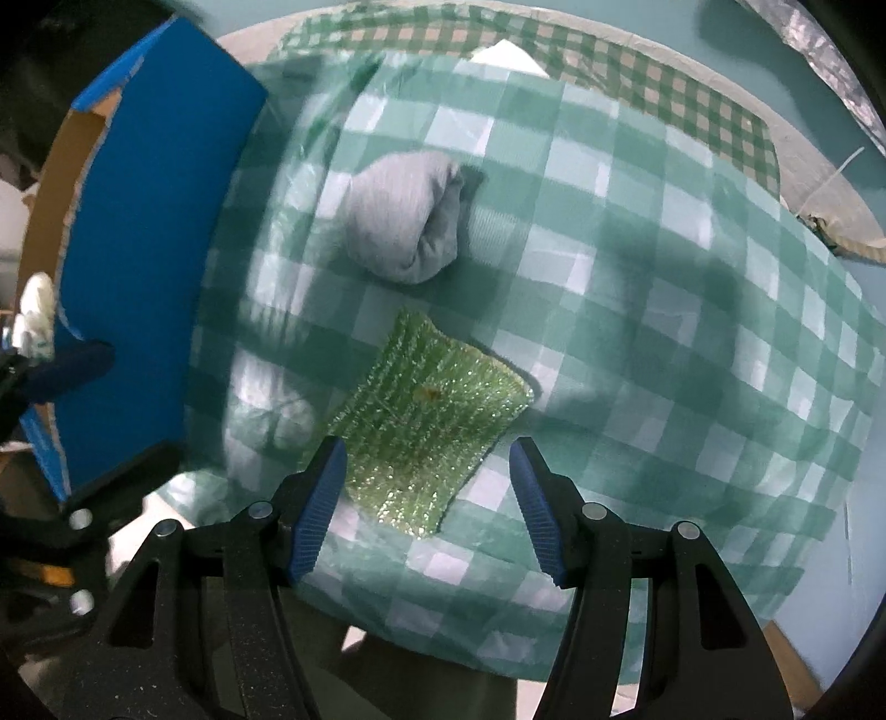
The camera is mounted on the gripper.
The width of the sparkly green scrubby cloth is 73 millimeters.
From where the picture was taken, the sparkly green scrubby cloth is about 161 millimeters away.
